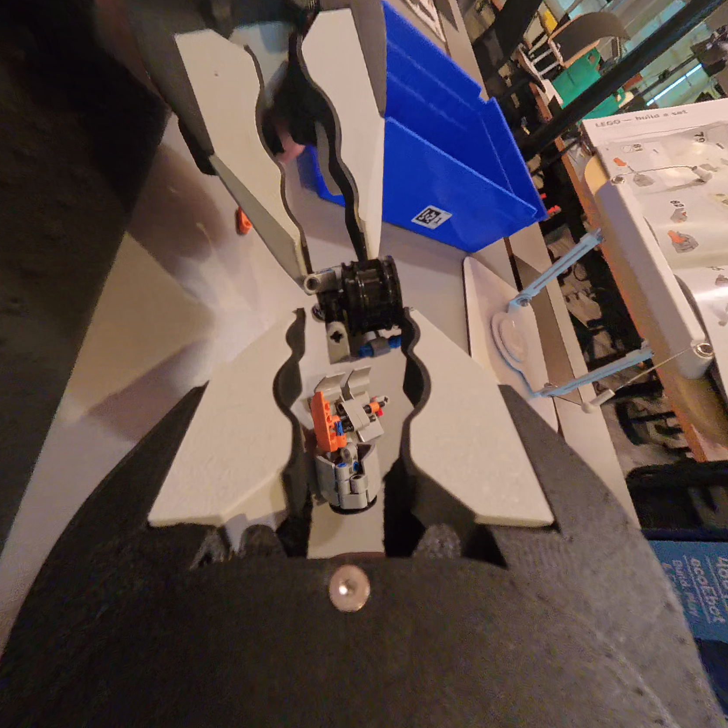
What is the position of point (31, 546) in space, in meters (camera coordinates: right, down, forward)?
(-0.137, 0.075, 0.144)

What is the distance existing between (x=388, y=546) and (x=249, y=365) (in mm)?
205

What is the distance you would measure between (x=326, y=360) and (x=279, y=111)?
0.537 feet

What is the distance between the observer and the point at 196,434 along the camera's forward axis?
7.7 centimetres

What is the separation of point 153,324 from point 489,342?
36.4 centimetres

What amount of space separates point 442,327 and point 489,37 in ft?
9.261

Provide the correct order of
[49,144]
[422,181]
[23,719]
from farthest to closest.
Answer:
[422,181] > [49,144] > [23,719]

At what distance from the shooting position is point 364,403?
0.919 feet

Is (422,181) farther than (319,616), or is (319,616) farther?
(422,181)

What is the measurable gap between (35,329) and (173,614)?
0.553ft

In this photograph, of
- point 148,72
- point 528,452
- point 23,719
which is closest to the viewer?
point 23,719

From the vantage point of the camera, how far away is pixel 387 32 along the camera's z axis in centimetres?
37.6

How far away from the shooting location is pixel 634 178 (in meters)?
0.367

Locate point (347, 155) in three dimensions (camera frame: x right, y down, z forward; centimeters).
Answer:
(-0.7, -8.7, 14.1)

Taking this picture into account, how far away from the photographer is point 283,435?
78mm

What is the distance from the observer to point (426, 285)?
0.402 meters

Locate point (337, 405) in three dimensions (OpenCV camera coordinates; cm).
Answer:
(-2.0, 2.9, 25.9)

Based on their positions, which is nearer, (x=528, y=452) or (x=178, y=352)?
(x=528, y=452)

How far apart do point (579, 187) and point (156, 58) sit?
7.446ft

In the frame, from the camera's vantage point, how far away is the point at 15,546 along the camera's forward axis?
0.142 meters

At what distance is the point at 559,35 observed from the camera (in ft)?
7.789

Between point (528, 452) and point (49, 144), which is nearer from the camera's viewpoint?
point (528, 452)

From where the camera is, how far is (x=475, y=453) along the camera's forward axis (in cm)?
7.7
